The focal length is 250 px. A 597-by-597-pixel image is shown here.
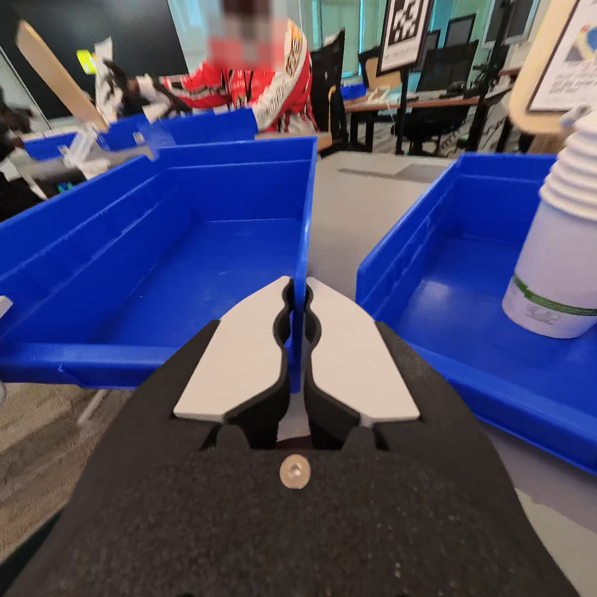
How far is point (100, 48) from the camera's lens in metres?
1.537

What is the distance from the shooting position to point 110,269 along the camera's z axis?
9.69 inches

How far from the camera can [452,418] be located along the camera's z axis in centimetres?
6.3

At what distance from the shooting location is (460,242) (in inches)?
13.68

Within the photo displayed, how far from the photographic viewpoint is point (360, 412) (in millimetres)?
64

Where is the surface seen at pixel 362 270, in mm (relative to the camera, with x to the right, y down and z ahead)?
(41, -18, 163)

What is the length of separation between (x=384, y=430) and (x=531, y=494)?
165 millimetres

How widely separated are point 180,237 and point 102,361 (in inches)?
9.82

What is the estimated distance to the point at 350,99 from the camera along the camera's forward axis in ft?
8.122

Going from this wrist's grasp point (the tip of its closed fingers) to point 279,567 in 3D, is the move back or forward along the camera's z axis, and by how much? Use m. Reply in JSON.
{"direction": "back", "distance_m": 0.105}

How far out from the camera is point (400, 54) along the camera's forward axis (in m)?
1.025

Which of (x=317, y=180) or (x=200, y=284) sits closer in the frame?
(x=200, y=284)

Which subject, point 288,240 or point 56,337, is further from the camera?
point 288,240

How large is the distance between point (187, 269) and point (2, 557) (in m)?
1.146

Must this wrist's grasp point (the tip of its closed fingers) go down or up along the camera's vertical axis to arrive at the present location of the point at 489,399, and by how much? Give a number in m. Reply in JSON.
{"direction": "down", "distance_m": 0.068}

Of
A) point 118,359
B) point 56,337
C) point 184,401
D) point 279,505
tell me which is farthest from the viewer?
point 56,337

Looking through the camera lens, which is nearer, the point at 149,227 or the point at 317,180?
the point at 149,227

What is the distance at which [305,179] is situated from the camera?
12.80 inches

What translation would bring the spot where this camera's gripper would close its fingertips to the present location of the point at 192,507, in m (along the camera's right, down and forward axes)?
(-0.018, 0.047, -0.099)

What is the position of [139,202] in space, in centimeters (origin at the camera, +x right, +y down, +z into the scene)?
(-18.3, -11.1, 28.9)

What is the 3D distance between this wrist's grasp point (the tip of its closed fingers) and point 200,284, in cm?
16.7

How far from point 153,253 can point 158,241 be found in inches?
0.77

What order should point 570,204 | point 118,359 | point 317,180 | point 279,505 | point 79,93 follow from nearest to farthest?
1. point 279,505
2. point 118,359
3. point 570,204
4. point 317,180
5. point 79,93

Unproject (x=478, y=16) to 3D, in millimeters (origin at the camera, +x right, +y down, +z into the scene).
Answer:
(2706, -4235, 3755)

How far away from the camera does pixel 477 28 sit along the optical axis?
12.220 feet

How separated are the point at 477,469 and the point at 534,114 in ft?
1.450

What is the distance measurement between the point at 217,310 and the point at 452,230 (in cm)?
33.9
